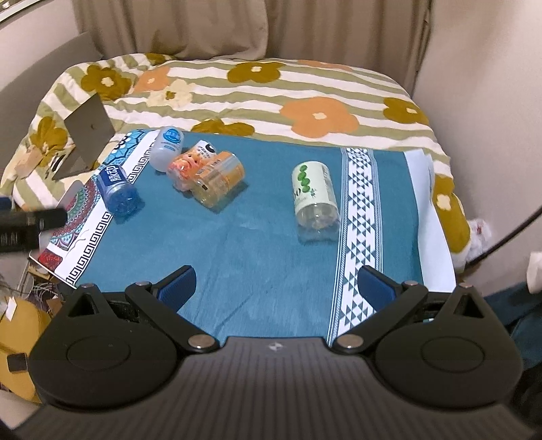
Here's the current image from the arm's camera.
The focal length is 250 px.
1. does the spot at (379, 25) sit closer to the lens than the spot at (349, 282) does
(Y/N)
N.
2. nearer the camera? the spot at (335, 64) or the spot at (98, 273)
The spot at (98, 273).
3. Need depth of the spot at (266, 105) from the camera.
Roughly 92.9 cm.
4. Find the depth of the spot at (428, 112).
Roughly 107.2 cm.
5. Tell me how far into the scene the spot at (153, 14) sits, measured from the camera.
Roughly 108.6 cm.
